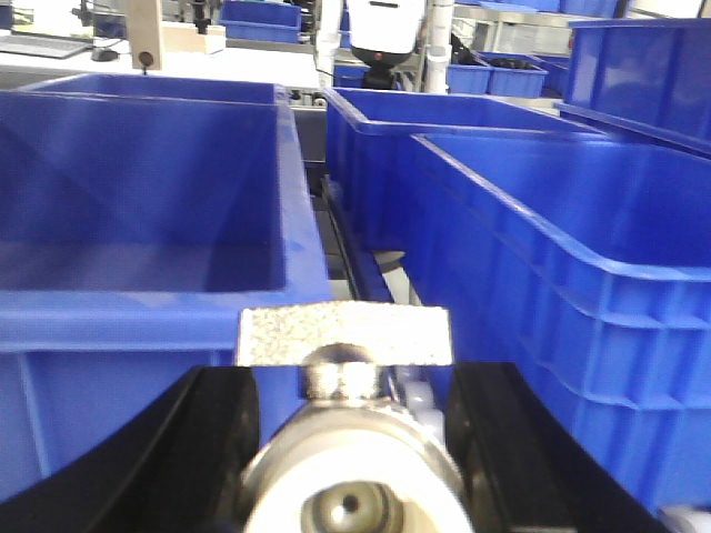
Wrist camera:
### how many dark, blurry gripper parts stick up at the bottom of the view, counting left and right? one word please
two

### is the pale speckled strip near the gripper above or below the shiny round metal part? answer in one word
above

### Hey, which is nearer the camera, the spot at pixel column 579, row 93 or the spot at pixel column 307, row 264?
Looking at the spot at pixel column 579, row 93 and the spot at pixel column 307, row 264, the camera sits closer to the spot at pixel column 307, row 264.

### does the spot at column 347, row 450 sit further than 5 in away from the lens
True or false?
False

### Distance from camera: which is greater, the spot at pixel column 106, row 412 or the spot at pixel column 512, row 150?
Comparing how far the spot at pixel column 106, row 412 and the spot at pixel column 512, row 150 are from the camera, the farther is the spot at pixel column 512, row 150.

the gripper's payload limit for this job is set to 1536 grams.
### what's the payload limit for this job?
1536 grams

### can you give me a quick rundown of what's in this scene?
there are several big blue bins, with a large one on the left and more on the right. a gripper with black parts and a shiny metal piece in the middle pokes in from the bottom. behind it all there's a pale surface with more blue containers and some equipment.

